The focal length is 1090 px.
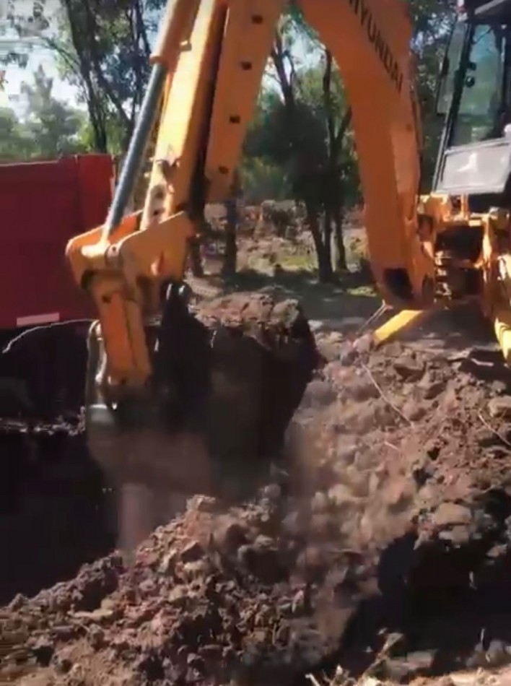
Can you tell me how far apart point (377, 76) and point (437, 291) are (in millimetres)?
1724

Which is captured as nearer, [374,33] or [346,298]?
[374,33]

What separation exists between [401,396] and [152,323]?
3.02 meters

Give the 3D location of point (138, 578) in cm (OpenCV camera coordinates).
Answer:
(-51, 104, 478)

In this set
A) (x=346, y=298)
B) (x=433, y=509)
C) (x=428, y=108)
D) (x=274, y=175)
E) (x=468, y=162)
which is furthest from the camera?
(x=274, y=175)

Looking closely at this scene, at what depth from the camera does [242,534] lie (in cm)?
461

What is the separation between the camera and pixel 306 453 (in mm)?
4812

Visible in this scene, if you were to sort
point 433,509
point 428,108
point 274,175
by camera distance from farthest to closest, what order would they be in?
point 274,175, point 428,108, point 433,509

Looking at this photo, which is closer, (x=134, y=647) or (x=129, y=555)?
(x=134, y=647)

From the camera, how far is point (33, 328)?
17.6 ft

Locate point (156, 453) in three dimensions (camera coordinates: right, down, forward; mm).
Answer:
(-335, 375, 3699)

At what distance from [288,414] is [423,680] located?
108 cm

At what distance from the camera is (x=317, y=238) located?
1916 centimetres

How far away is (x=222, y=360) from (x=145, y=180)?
2.26ft

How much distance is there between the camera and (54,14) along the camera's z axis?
20.5 meters

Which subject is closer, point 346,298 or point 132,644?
point 132,644

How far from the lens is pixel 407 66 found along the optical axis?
4.79 metres

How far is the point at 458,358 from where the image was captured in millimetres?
6902

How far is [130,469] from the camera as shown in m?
3.74

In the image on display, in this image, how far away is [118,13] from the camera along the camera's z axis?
63.5 ft

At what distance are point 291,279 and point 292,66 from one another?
3710 millimetres

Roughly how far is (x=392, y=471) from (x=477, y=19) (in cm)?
305

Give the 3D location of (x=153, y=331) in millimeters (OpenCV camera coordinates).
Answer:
(-344, -40, 3664)
